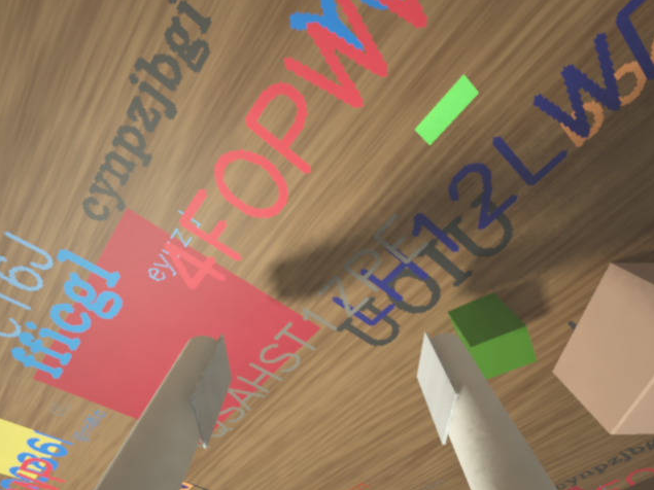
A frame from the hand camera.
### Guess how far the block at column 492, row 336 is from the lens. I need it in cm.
12.2

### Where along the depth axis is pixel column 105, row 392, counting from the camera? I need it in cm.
16.4

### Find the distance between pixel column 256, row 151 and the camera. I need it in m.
0.108

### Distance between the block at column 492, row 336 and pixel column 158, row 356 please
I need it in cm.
17.4

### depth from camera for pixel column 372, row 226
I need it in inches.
4.8

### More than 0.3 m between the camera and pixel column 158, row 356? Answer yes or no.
No.

